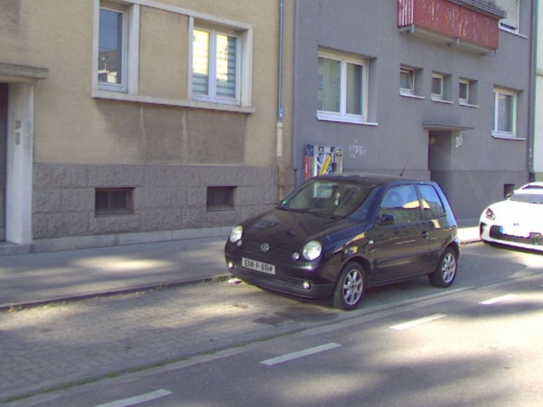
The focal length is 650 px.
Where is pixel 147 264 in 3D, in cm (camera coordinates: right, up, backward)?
(-168, -80, -870)

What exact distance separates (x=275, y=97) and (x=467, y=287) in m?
5.27

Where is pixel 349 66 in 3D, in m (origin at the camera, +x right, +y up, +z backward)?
(1.72, 3.02, -15.19)

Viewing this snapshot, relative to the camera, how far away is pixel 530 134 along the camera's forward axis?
2204 cm

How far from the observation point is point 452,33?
676 inches

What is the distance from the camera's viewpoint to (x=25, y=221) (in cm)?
887

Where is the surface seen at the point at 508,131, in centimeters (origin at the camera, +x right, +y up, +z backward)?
(717, 216, -2142)

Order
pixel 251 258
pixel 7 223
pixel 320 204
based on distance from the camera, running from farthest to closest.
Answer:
pixel 7 223
pixel 320 204
pixel 251 258

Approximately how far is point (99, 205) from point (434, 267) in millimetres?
4925

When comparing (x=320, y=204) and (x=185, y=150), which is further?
(x=185, y=150)

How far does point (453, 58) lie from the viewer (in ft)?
59.2

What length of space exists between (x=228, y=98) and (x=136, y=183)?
9.14ft

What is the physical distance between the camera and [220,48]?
1209 centimetres

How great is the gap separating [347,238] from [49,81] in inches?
189

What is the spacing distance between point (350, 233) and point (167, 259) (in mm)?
2822

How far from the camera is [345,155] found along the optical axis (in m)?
14.6

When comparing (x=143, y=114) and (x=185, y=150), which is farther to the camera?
(x=185, y=150)

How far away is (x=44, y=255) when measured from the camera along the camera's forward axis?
866 centimetres

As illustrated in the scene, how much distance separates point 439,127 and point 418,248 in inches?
422

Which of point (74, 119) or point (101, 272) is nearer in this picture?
point (101, 272)

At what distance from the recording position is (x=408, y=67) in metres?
17.0

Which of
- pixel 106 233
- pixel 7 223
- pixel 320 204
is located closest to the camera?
pixel 320 204

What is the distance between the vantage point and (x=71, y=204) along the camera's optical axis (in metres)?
9.40
